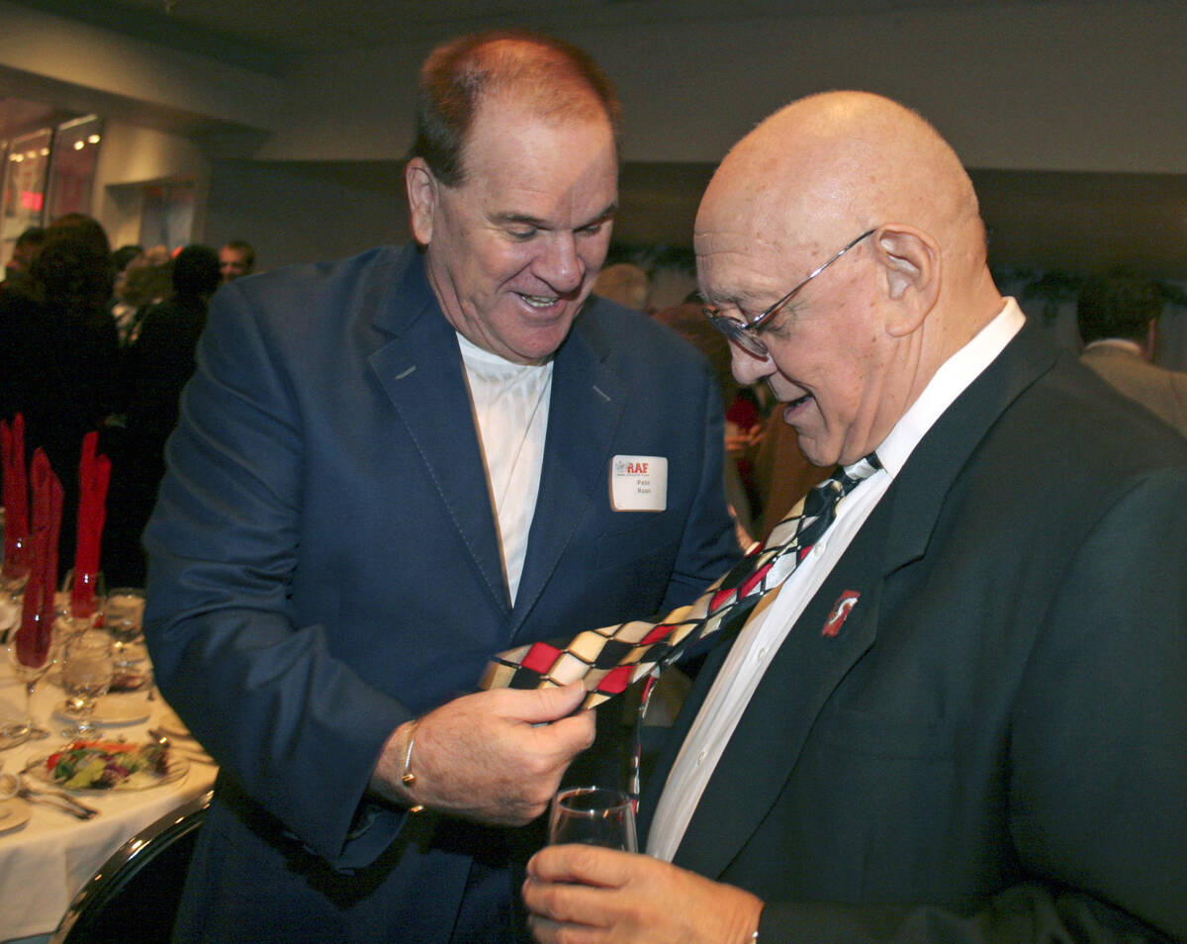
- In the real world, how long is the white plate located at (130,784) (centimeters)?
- Best guess, 21 cm.
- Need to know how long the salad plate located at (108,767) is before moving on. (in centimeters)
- Estimated 22 cm.
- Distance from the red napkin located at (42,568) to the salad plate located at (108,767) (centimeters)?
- About 31 cm, straight-line.
